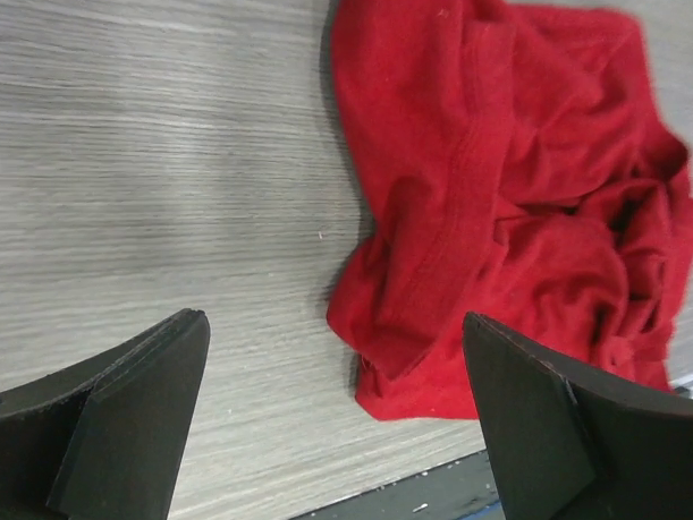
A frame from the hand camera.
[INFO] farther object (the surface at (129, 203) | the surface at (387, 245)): surface at (387, 245)
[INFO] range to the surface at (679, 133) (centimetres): 37.2
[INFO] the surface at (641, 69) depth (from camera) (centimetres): 30.2
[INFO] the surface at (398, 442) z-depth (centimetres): 29.4
